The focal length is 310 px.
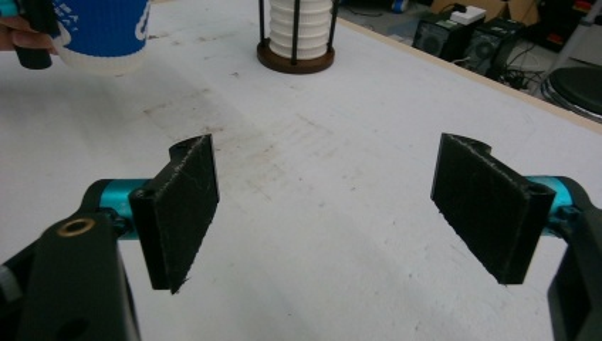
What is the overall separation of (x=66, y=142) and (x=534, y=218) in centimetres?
33.7

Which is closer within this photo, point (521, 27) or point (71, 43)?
point (71, 43)

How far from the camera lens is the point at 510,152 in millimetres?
305

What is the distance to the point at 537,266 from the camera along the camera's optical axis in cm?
21.4

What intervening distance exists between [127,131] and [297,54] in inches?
8.60

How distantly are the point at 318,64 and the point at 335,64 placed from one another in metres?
0.037

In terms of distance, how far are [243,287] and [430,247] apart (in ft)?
0.435

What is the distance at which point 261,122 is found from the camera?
12.37 inches

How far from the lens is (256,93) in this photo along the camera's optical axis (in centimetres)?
35.5

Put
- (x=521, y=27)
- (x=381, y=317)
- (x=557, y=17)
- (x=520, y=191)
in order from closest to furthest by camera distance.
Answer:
(x=520, y=191) < (x=381, y=317) < (x=521, y=27) < (x=557, y=17)

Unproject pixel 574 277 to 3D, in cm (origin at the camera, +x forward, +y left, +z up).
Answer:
(6.5, -5.8, -2.3)

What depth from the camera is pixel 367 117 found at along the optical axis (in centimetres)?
33.3

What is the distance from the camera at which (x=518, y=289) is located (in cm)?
20.1

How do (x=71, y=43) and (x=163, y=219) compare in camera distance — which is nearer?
(x=163, y=219)

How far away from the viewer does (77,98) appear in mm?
326

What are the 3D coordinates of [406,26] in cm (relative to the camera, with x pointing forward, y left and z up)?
(244.5, -84.3, 114.4)

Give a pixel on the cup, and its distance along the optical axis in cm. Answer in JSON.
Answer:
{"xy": [102, 33], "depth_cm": 20.0}

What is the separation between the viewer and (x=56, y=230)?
0.215ft
